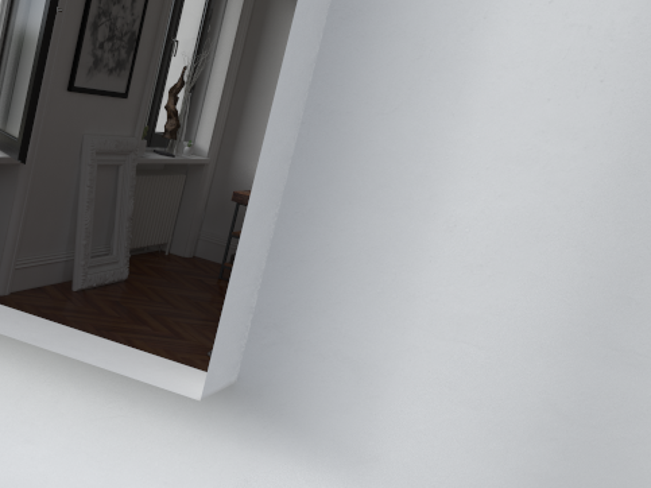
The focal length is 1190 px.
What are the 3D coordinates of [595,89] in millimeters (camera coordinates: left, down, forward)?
(-695, -397, 3170)

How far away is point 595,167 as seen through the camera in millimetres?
3182

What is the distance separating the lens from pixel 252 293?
3384 mm

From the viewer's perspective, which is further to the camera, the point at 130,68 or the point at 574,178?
the point at 130,68

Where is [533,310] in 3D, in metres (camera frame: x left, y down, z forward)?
(-0.56, 0.18, 3.24)

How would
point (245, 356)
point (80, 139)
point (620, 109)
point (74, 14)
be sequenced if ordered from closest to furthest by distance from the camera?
point (620, 109), point (245, 356), point (74, 14), point (80, 139)

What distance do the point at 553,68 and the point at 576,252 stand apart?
49cm

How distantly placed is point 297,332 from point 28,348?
87cm

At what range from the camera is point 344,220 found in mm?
3362

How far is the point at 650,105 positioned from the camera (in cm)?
314

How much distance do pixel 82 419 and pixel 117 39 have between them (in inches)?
195

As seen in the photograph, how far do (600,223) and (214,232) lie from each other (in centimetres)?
778

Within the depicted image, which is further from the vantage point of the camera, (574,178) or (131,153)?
(131,153)

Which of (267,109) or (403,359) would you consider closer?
(403,359)

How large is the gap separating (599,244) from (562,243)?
0.30 ft

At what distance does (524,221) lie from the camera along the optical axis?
3.24 metres

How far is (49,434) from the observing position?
12.0 ft

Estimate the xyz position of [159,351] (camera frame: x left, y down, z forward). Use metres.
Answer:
(1.00, 0.65, 7.13)

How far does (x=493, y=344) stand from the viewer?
10.7 ft

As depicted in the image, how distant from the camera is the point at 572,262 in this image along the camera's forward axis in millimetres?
3209

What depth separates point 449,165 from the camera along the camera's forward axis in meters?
3.28

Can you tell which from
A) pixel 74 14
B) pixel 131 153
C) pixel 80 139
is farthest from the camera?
pixel 131 153

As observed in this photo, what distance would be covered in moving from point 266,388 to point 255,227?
20.3 inches
